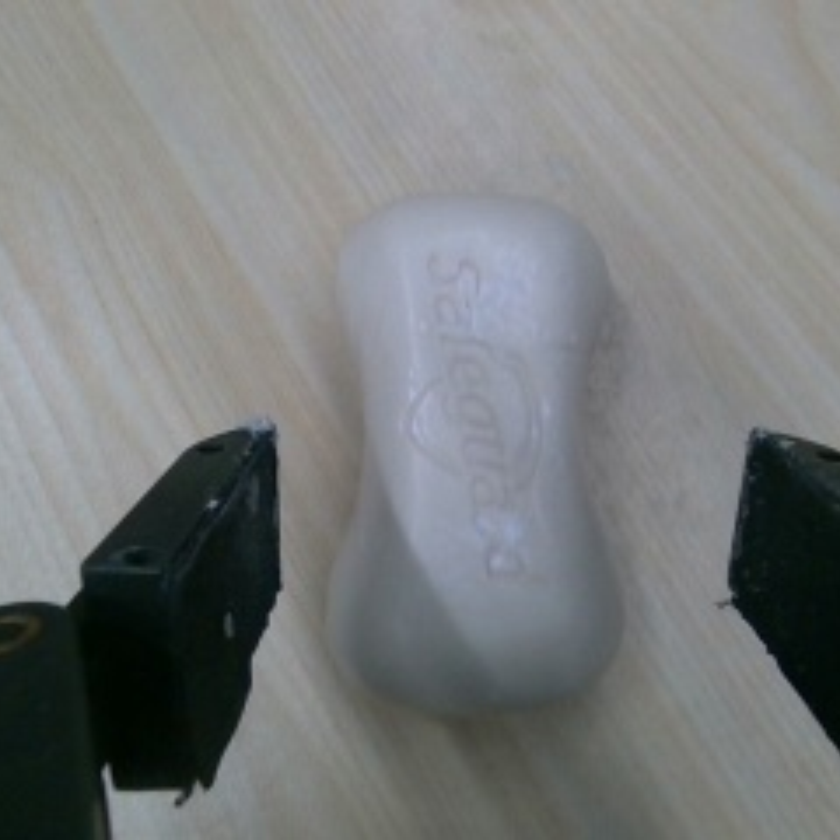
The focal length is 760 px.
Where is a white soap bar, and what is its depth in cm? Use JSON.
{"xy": [474, 621], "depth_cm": 12.2}
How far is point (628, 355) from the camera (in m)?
0.164
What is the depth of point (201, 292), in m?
0.159
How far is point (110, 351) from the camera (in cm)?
15.6
